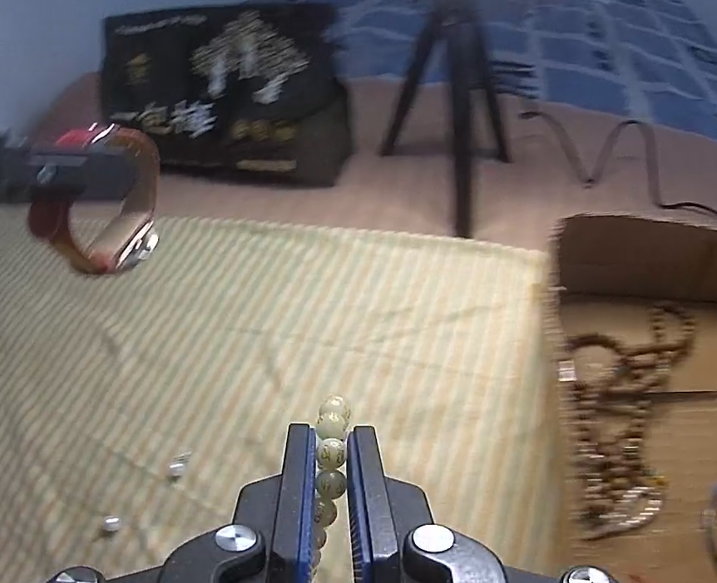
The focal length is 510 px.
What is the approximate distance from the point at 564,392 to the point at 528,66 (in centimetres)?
55.8

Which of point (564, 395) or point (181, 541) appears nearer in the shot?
point (564, 395)

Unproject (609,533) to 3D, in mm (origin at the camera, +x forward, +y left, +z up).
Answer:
(210, -125, -117)

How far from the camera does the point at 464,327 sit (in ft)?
1.014

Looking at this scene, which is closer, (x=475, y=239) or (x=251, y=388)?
(x=251, y=388)

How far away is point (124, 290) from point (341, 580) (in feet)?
0.825

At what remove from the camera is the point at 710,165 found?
43.4cm

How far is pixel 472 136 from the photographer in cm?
35.1

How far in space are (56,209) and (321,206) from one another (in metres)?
0.268

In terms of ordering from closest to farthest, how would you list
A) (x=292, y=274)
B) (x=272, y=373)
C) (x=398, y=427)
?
(x=398, y=427) → (x=272, y=373) → (x=292, y=274)

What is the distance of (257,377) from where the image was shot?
291 millimetres

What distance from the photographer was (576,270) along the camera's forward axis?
30.2cm

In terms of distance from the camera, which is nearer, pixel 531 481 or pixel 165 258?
pixel 531 481

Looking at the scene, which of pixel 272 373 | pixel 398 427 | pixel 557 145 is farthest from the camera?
pixel 557 145

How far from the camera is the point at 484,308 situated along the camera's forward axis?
1.044 ft

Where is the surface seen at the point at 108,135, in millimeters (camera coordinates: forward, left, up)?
(170, 93, 60)

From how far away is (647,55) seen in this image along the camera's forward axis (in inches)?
27.10

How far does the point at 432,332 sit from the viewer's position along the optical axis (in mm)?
308

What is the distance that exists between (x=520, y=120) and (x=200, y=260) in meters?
0.347

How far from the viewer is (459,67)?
326mm

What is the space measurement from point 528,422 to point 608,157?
0.307 m

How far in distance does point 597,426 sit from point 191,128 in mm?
379

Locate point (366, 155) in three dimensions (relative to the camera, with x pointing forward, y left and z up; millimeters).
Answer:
(452, -8, 122)
